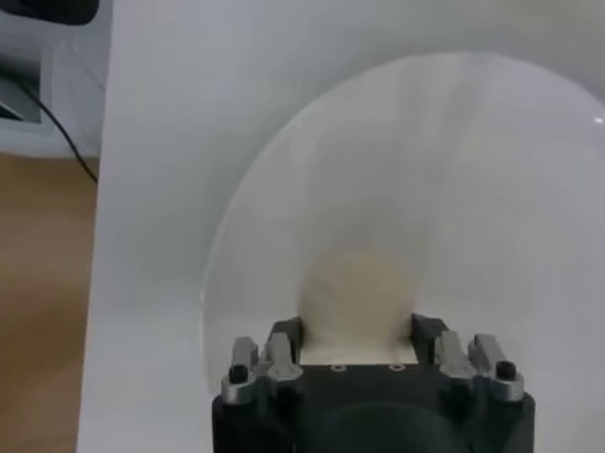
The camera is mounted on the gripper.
Length of the straight line joining the plate at (x=534, y=220) and the point at (x=398, y=129)? Roughly is fine.
about 4in
Length of the straight line joining the point at (x=158, y=284) and the point at (x=73, y=73)? Roughly is fine.
about 26in
Length of the straight line joining the point at (x=548, y=336) and the point at (x=89, y=241)? Roughly is fine.
about 39in
Length of the straight line joining the point at (x=476, y=219) and the point at (x=356, y=222)? Roughly is fine.
about 3in
For this image, is the camera closer to the point at (x=356, y=222) or not, when compared with the point at (x=73, y=73)?
yep
